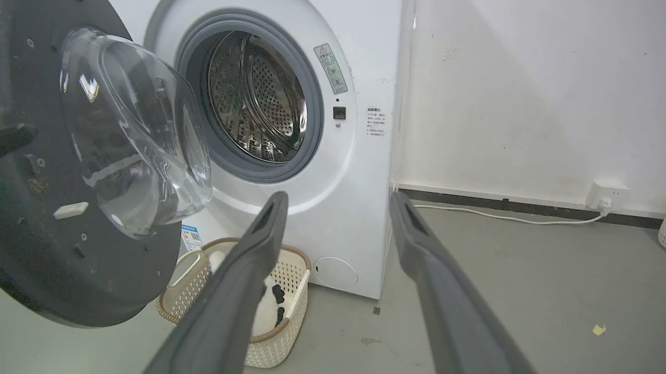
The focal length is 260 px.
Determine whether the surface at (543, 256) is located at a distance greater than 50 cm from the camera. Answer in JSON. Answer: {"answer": true}
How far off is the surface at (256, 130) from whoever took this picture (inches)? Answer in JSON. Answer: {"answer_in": 35.8}
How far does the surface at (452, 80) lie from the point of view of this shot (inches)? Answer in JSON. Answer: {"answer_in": 32.6}
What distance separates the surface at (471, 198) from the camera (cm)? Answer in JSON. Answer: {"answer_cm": 98.8}
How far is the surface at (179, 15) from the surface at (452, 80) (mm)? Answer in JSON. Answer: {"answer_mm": 766}
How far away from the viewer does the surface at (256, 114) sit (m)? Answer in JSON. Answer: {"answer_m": 0.921}
